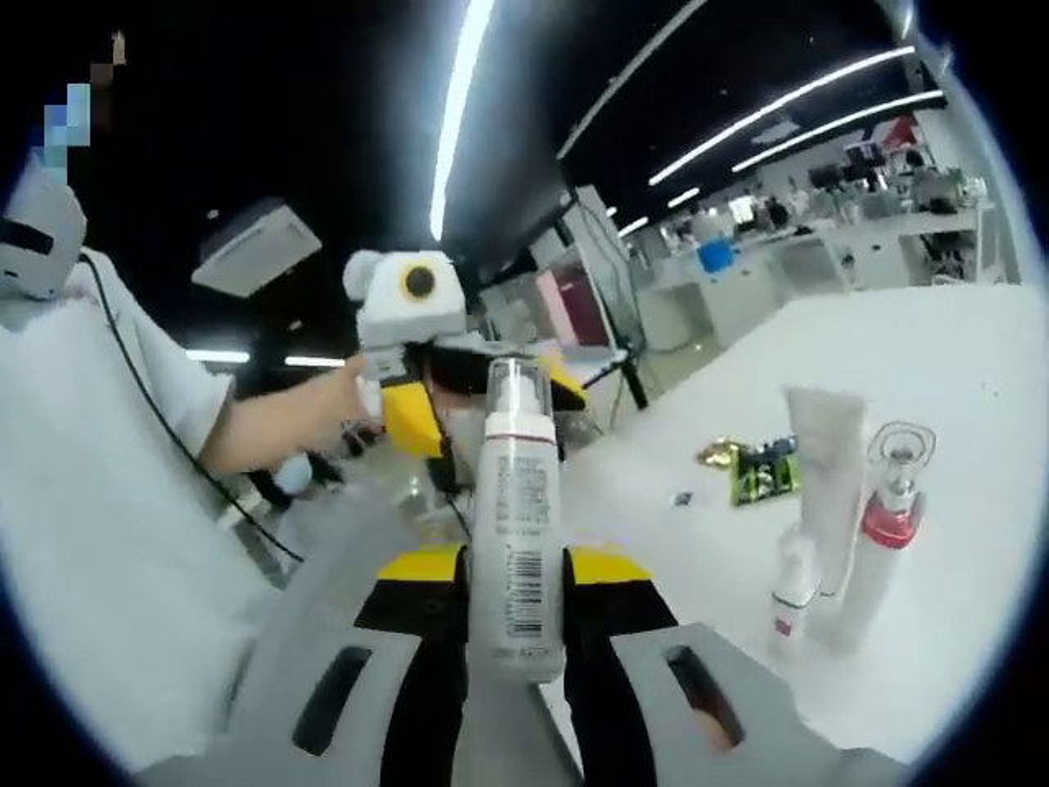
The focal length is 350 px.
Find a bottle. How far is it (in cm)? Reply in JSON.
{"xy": [518, 540], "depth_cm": 9.8}
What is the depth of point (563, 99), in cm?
226.1
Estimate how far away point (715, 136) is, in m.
3.162
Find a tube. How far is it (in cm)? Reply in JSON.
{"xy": [813, 427], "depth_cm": 14.0}
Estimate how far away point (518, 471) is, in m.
0.112
